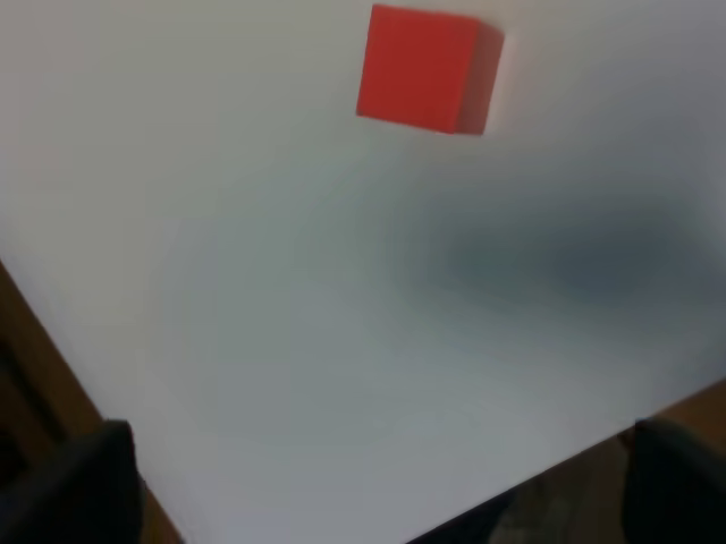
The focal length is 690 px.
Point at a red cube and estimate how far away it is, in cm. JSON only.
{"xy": [425, 68], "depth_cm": 23.1}
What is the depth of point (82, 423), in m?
0.387
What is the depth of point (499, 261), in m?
0.266
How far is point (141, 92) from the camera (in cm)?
33.0
